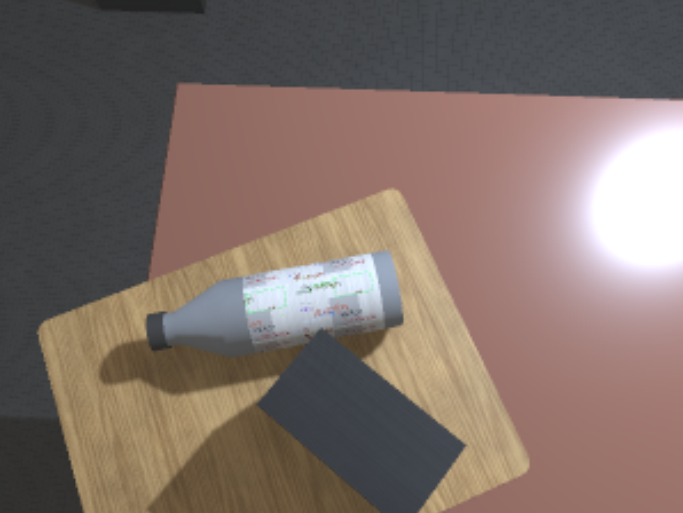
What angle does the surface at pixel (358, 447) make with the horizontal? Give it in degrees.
Around 0 degrees
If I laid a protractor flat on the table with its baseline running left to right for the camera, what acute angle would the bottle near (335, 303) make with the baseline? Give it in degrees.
Around 10 degrees
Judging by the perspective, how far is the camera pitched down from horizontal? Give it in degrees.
Around 71 degrees
